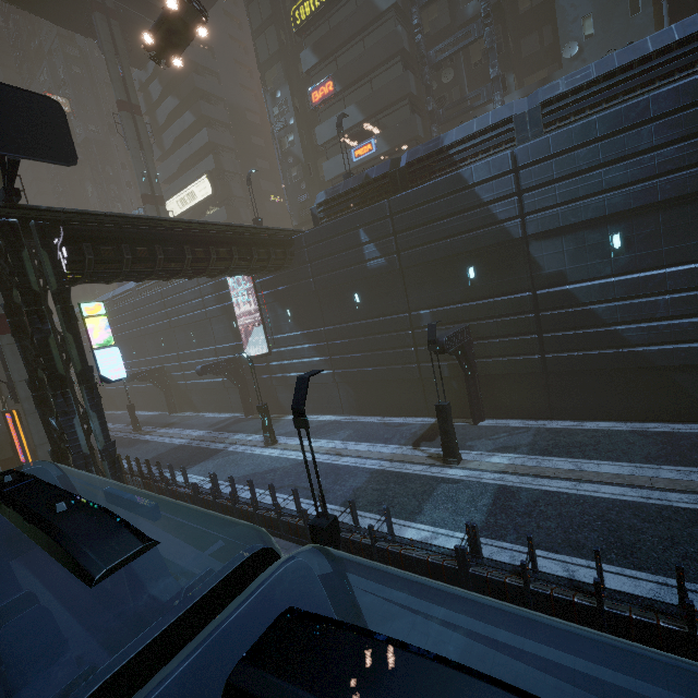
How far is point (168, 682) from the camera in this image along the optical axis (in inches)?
87.8

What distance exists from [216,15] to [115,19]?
1430cm

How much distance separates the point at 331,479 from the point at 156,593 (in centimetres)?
1037

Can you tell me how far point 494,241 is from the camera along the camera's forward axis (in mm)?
15586

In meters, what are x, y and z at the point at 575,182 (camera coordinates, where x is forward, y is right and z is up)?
(13.55, 8.78, 6.46)

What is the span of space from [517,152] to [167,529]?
20533mm

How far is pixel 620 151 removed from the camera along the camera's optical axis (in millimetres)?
12641

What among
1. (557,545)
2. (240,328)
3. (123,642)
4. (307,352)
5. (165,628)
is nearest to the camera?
(165,628)

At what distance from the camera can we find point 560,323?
14.8 metres

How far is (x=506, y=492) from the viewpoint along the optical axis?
37.3ft

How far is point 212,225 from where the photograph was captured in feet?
55.4

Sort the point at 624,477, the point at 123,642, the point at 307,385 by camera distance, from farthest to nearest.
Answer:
the point at 624,477 → the point at 307,385 → the point at 123,642

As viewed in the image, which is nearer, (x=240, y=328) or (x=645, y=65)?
(x=645, y=65)

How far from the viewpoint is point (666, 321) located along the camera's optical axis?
12961 mm

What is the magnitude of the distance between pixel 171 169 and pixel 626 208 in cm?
5067

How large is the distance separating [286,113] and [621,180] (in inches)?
1225

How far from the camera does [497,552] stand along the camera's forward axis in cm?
898

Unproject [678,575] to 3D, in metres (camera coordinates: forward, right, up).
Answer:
(6.19, 5.85, -4.01)

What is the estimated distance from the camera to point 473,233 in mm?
16000

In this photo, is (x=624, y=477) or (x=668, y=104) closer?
(x=624, y=477)

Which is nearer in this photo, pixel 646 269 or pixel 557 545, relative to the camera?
pixel 557 545

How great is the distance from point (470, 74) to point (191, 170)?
111 ft

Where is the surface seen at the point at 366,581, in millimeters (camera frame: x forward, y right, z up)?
(8906, 459, -5942)
